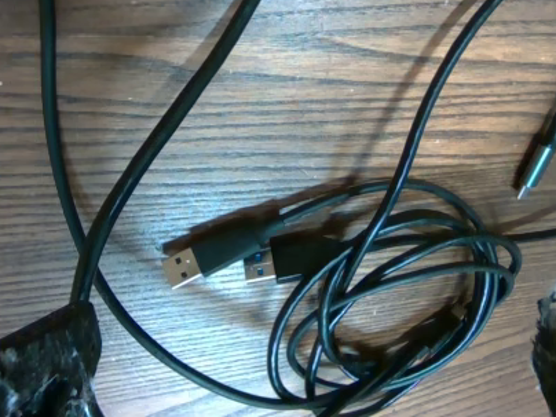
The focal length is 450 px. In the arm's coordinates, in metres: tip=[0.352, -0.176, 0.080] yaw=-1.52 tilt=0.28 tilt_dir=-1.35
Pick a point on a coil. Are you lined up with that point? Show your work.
Coil: at (493, 282)
Where the gripper would land: (256, 169)
Gap right in the image ≈ 0.107 m
Gap up in the image ≈ -0.065 m
Image right, in the arm's axes = (cos(yaw), sin(yaw)) = (cos(-1.52), sin(-1.52)) = (0.051, -0.999)
Image up, in the arm's axes = (-sin(yaw), cos(yaw)) = (0.999, 0.051)
Move = gap right × image right + gap up × image up = 0.107 × (0.051, -0.999) + (-0.065) × (0.999, 0.051) = (-0.059, -0.110) m
New position = tip + move = (0.352, -0.176) + (-0.059, -0.110) = (0.293, -0.286) m
Length of the move = √((-0.059)² + (-0.110)²) = 0.125 m
Lined up (within 0.02 m)? 0.125 ≥ 0.02, so no
